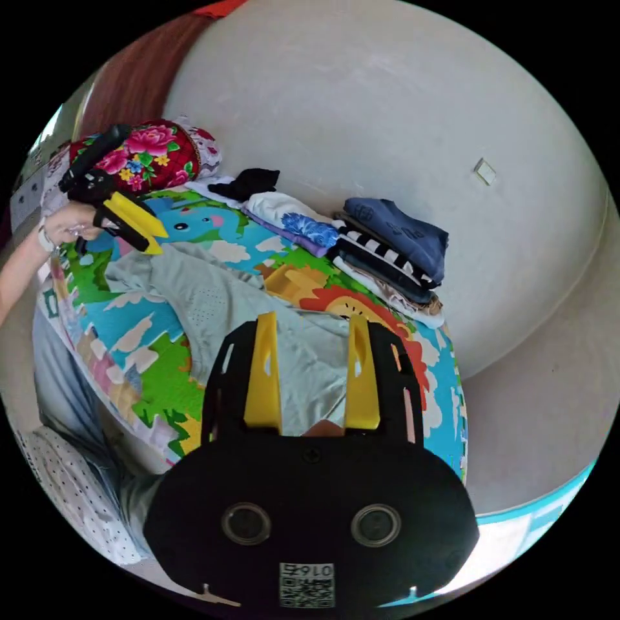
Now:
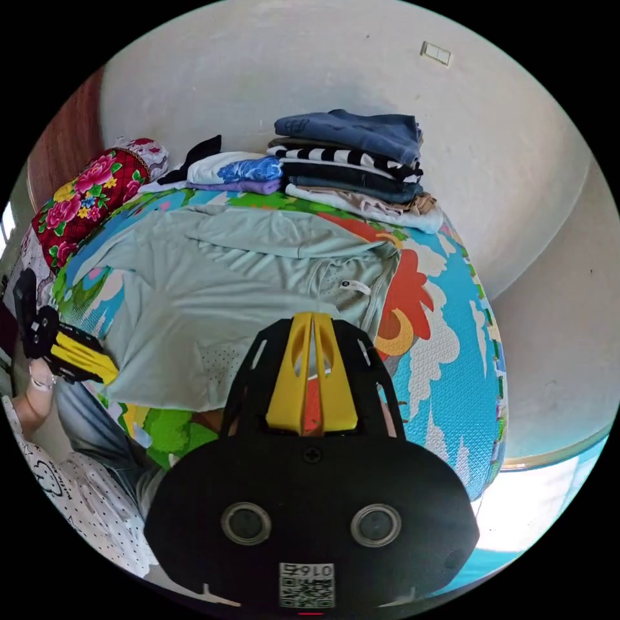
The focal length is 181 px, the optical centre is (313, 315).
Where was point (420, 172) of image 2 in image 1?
[440, 284]
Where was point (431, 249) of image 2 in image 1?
[430, 343]
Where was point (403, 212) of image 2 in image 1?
[417, 310]
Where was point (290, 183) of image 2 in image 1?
[339, 256]
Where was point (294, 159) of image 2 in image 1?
[352, 241]
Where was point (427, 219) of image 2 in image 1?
[433, 319]
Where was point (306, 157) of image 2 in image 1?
[363, 244]
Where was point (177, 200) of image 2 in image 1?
[231, 221]
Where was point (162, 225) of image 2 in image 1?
[218, 245]
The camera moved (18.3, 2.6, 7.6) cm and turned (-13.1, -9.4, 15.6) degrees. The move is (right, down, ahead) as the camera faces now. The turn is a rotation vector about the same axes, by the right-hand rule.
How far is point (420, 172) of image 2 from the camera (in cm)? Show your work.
Match in image 1: (440, 284)
Lens distortion: too large to triangulate
Depth ≈ 33.7 cm
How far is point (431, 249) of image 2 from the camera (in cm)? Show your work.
Match in image 1: (430, 343)
Lens distortion: too large to triangulate
Depth ≈ 40.9 cm
